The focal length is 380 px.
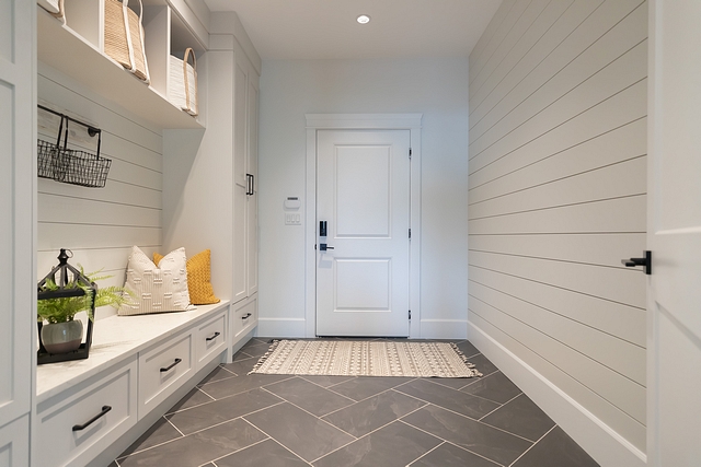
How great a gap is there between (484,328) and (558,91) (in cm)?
193

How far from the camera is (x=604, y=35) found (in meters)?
1.63

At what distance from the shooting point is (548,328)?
2.11 m

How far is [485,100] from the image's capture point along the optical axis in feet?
10.5

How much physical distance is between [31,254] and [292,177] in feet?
8.71

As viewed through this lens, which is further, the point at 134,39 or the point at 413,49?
the point at 413,49

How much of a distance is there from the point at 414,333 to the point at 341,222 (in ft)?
4.18

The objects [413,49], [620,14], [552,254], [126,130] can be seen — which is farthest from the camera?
[413,49]

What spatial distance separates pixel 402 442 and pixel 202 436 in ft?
3.13

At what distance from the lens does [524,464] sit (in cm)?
162

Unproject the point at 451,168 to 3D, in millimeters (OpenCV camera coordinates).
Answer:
(974, -621, 3686)

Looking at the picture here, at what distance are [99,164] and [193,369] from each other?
1.31m

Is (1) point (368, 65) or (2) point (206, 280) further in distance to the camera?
(1) point (368, 65)

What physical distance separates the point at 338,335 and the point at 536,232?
6.98 ft

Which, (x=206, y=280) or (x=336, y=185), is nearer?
(x=206, y=280)

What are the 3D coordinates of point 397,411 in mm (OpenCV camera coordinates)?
(258, 990, 2127)

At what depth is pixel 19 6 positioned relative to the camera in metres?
1.11

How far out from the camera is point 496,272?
9.55 ft

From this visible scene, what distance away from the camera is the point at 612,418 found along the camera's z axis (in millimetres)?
1565

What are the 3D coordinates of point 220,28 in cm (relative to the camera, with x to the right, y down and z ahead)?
(-99, -156, 292)

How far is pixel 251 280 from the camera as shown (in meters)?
3.43

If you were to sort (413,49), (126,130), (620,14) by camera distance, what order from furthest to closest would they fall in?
(413,49)
(126,130)
(620,14)

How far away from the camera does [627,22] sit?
148 centimetres
